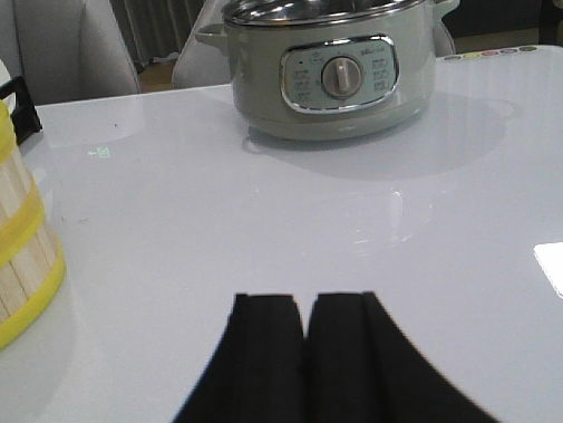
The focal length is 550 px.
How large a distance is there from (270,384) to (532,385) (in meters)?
0.265

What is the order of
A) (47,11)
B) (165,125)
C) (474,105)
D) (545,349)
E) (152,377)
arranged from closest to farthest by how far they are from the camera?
(545,349)
(152,377)
(474,105)
(165,125)
(47,11)

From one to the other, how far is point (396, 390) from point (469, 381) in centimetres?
25.4

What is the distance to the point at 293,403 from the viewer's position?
0.084 meters

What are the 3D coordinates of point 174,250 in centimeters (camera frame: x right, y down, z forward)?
(-9.1, 3.3, 47.1)

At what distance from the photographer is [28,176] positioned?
431 mm

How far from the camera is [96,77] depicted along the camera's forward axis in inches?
37.42

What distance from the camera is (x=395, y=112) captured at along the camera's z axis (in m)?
0.579

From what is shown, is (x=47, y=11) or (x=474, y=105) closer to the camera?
(x=474, y=105)

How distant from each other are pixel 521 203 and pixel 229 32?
349 mm

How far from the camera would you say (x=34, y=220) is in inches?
16.63

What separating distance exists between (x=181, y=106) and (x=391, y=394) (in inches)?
30.05

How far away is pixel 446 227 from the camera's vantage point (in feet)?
1.447

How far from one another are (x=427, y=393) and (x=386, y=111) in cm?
51.4

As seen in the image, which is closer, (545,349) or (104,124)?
(545,349)

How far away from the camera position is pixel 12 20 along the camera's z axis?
40.14 inches

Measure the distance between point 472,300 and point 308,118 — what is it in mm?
276

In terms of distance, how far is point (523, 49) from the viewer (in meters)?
0.819

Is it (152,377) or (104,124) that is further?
(104,124)

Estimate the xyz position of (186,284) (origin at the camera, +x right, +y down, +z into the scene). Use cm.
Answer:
(-7.3, 5.5, 42.8)

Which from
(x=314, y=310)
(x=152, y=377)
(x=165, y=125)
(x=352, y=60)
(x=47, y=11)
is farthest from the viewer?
(x=47, y=11)

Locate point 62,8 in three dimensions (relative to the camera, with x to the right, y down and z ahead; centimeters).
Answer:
(-38.5, -35.8, 97.4)

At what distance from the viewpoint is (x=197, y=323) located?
0.387 meters
